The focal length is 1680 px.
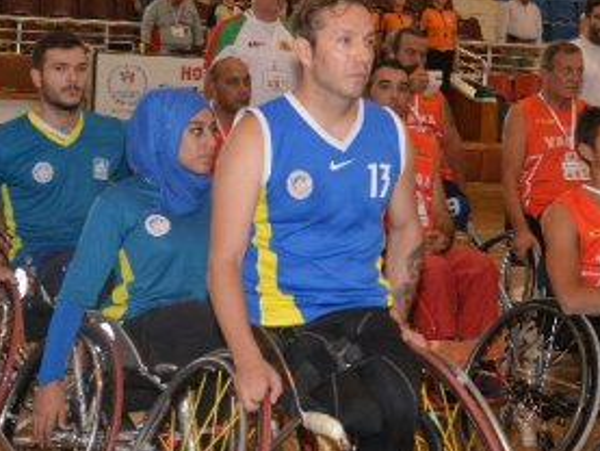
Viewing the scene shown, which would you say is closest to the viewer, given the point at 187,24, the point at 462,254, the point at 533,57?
the point at 462,254

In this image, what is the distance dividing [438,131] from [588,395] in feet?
6.77

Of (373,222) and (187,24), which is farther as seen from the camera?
(187,24)

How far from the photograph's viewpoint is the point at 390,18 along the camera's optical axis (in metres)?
11.8

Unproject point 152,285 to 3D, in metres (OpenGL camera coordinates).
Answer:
(-0.34, -0.14, -3.89)

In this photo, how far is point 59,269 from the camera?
14.7 ft

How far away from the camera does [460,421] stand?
3.88 meters

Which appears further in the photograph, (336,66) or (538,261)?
(538,261)

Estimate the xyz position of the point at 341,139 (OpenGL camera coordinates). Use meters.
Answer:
(0.08, 0.16, -3.22)

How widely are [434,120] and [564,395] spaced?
6.00 ft

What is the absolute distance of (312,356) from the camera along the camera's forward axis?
3.18m

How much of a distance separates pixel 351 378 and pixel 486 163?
32.7ft

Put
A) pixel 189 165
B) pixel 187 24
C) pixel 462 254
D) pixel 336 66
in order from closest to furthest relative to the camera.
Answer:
pixel 336 66 < pixel 189 165 < pixel 462 254 < pixel 187 24

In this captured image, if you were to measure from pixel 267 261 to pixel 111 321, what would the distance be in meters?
0.72

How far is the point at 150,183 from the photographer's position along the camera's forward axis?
388 centimetres

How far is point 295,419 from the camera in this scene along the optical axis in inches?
122

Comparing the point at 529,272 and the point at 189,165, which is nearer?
the point at 189,165

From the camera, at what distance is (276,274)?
3.27 meters

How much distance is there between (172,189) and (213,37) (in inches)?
115

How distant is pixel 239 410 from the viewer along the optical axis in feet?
10.3

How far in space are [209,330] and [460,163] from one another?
2.67 m

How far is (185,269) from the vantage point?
3889 millimetres

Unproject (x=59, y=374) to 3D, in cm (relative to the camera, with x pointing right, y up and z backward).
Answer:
(-51, -32, -361)
